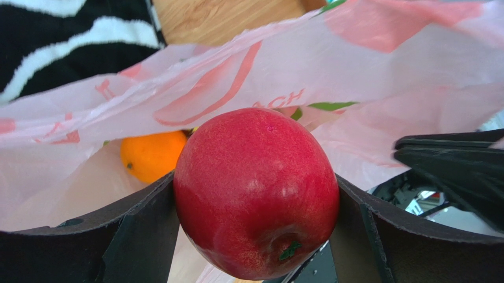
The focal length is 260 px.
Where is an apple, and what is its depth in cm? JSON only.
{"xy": [254, 177], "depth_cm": 9.5}
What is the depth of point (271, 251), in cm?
10.0
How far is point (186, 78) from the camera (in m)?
0.15
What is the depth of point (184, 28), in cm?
36.4
